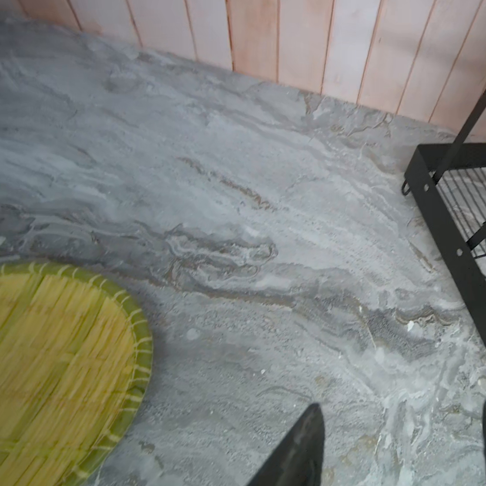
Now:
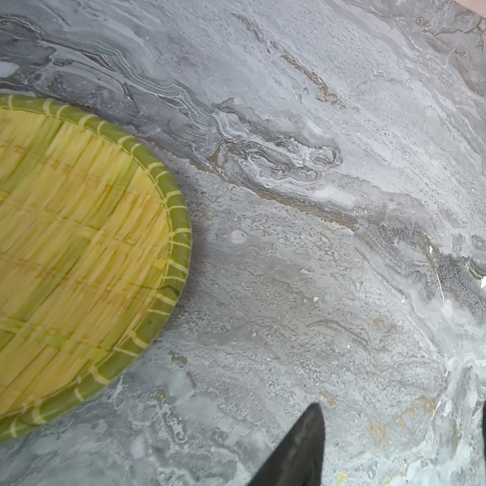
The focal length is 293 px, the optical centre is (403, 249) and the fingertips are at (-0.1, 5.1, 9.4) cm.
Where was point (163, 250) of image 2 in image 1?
[129, 358]
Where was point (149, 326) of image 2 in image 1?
[121, 423]
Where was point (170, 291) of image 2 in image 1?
[137, 390]
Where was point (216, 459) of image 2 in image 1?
out of view
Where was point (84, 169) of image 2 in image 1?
[62, 308]
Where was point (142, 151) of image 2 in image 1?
[108, 284]
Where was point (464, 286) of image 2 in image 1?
[393, 333]
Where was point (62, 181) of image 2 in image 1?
[44, 321]
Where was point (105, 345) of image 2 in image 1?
[84, 446]
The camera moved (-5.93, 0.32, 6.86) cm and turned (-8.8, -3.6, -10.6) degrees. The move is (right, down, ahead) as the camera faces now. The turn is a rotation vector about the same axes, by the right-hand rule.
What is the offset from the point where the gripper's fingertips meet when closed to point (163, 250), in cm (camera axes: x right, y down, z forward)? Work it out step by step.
In image 1: (129, 358)
Lens distortion: small, but non-square pixels can throw off triangulation
Estimated depth ~ 18.1 cm
Right of the camera = (x - centre x) * depth / focal length = (163 - 403) * 18.1 / 293 = -14.8 cm
Down from the camera = (y - centre y) * depth / focal length = (250 - 249) * 18.1 / 293 = 0.1 cm
Offset = (right, down, depth) - fingertips = (-14.8, 0.1, 18.1) - (-0.1, 5.1, 9.4) = (-14.7, -5.0, 8.7) cm
If I closed now, would that point be between the fingertips? no
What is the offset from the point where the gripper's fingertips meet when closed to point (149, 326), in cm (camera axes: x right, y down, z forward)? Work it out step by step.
In image 1: (121, 423)
Lens distortion: small, but non-square pixels can throw off triangulation
Estimated depth ~ 16.5 cm
Right of the camera ~ -14.3 cm
Down from the camera ~ 4.0 cm
Offset = (right, down, depth) - fingertips = (-14.3, 4.0, 16.5) - (-0.1, 5.1, 9.4) = (-14.2, -1.1, 7.1) cm
If I closed now, would that point be between the fingertips? no
